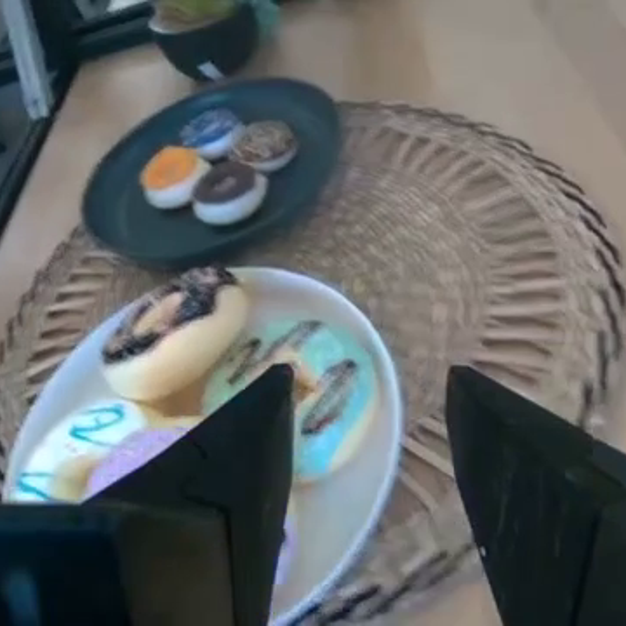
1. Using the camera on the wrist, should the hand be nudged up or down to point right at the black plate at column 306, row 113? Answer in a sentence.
It has to go up to point at the black plate at column 306, row 113.
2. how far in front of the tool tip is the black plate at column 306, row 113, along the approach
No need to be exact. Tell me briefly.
Approximately 34 cm.
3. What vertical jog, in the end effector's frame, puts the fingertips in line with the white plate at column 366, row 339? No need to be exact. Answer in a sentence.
The TCP, moving up or down in the gripper frame to center on the white plate at column 366, row 339, needs to go 5 cm down.
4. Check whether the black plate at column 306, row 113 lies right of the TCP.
No.
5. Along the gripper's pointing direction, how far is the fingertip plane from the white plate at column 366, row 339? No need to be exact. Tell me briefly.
16 cm from the fingertips.
